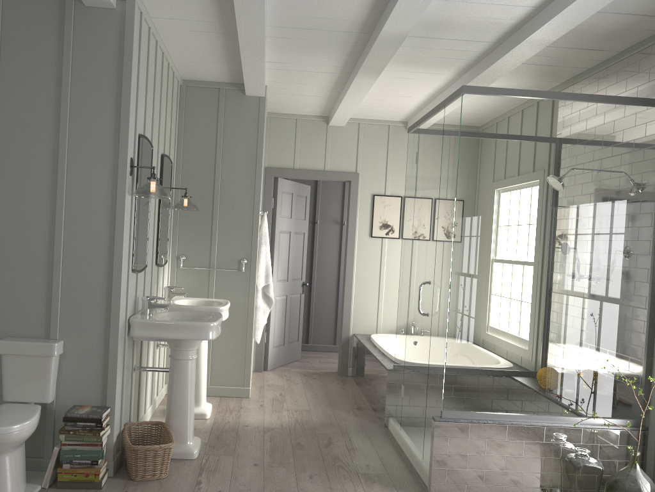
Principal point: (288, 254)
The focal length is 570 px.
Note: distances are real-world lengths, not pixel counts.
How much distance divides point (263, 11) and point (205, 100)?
1945 mm

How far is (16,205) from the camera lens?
3221 millimetres

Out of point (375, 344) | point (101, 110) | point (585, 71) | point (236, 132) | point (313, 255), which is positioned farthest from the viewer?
point (313, 255)

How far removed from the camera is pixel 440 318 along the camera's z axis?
339cm

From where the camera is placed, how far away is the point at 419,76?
448cm

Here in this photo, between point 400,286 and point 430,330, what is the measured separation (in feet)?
2.85

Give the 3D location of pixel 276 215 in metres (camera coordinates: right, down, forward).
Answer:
(-0.12, -0.42, 6.11)

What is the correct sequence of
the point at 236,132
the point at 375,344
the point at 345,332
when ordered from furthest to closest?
the point at 345,332, the point at 375,344, the point at 236,132

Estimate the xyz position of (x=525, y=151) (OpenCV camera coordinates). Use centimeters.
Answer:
(136, -59, 324)

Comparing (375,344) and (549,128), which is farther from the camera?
(375,344)

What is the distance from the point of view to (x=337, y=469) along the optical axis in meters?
3.58

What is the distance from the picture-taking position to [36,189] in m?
3.22

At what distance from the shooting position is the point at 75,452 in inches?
121

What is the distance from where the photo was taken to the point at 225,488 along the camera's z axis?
3.21 metres

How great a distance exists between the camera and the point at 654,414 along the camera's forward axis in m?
3.21

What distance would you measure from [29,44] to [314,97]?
2.74m

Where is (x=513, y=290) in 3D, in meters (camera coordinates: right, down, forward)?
(1.30, 0.21, 3.26)

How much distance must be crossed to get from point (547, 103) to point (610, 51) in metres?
0.90

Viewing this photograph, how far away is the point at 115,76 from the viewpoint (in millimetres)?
3225

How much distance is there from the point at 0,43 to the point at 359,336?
4225mm

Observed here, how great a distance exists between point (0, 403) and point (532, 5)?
3.72m

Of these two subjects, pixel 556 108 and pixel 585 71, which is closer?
pixel 556 108

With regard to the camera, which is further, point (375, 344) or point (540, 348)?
point (375, 344)
